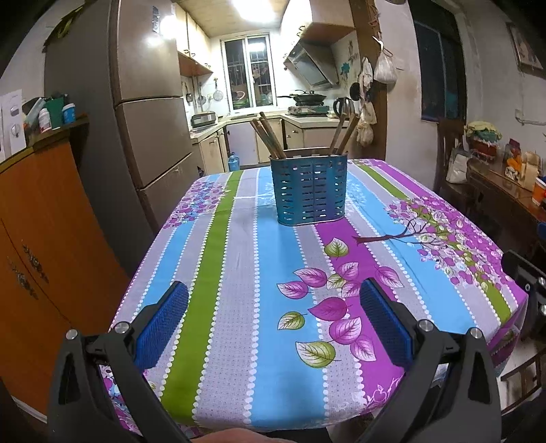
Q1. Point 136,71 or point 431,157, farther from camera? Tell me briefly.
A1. When point 136,71 and point 431,157 are compared by camera distance, the farther is point 431,157.

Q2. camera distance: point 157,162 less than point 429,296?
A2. no

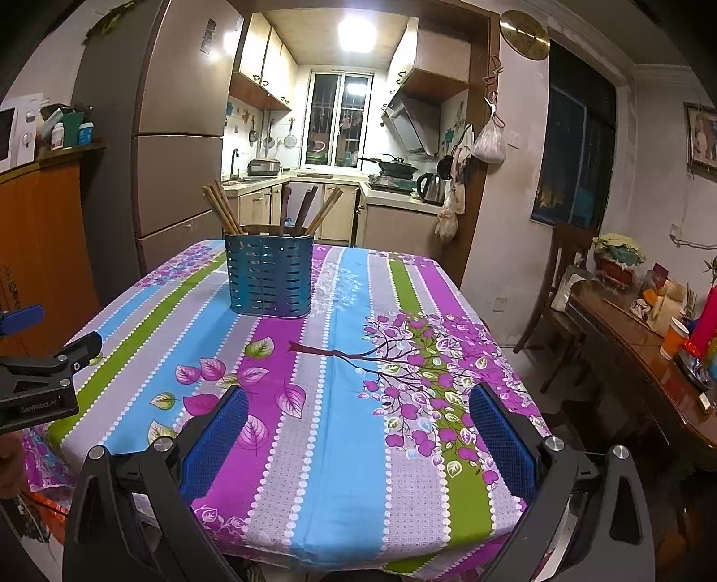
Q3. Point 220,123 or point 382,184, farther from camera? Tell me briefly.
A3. When point 220,123 and point 382,184 are compared by camera distance, the farther is point 382,184.

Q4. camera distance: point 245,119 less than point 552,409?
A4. no

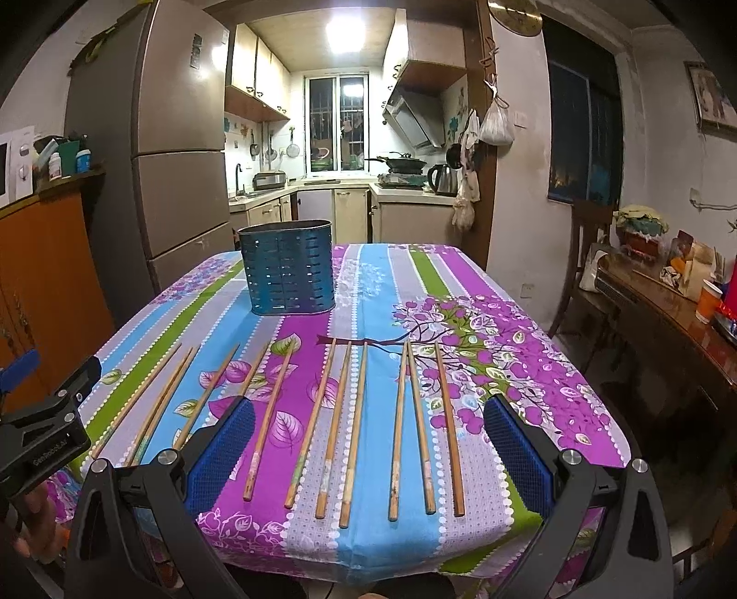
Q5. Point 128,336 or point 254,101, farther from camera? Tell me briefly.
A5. When point 128,336 and point 254,101 are compared by camera distance, the farther is point 254,101.

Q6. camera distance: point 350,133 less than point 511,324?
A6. no

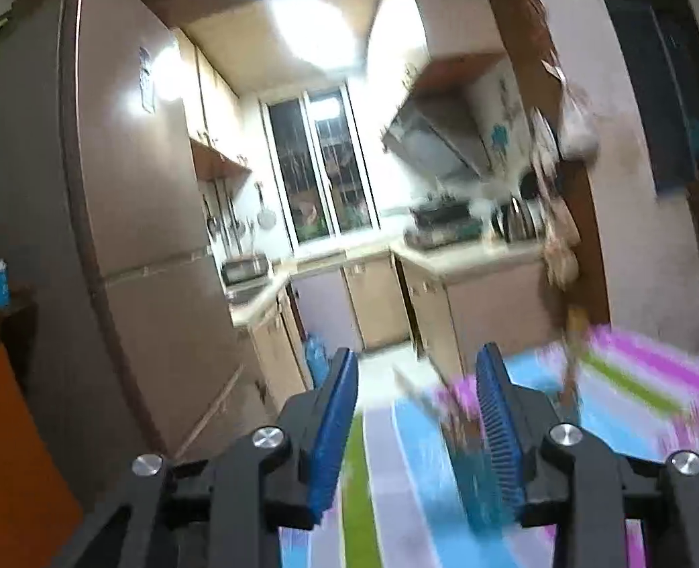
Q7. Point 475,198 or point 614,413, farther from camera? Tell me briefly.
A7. When point 475,198 and point 614,413 are compared by camera distance, the farther is point 475,198.

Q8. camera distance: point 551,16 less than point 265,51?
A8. yes

